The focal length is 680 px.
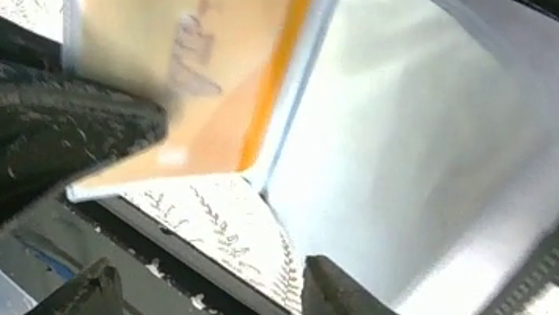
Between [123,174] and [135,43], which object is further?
[123,174]

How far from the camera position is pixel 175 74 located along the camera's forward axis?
16.2cm

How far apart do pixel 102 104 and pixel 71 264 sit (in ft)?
0.765

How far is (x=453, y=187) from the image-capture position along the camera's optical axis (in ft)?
0.554

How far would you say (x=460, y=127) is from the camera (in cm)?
16.0

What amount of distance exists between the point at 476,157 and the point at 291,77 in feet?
0.164

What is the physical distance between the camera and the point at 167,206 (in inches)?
10.36

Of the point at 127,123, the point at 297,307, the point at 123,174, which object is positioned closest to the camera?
the point at 127,123

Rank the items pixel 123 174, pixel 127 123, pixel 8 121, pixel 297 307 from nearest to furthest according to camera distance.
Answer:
pixel 8 121 < pixel 127 123 < pixel 123 174 < pixel 297 307

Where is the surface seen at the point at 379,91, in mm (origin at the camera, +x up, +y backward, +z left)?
(16, -169, -24)

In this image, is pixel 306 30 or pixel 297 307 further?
pixel 297 307

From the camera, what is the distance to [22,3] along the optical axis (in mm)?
257

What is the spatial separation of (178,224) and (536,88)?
158 mm

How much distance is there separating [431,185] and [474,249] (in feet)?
0.064

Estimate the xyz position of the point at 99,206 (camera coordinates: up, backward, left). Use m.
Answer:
(-0.022, -0.307, 0.084)

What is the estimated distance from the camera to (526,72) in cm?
14.3

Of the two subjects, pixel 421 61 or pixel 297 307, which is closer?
pixel 421 61

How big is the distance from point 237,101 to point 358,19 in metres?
0.038

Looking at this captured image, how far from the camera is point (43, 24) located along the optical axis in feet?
0.837

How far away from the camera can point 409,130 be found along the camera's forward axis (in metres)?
0.169

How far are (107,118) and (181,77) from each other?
2.1 cm

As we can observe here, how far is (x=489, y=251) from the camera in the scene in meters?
0.171

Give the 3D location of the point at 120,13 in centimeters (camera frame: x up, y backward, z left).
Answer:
(3.0, -14.2, 3.4)
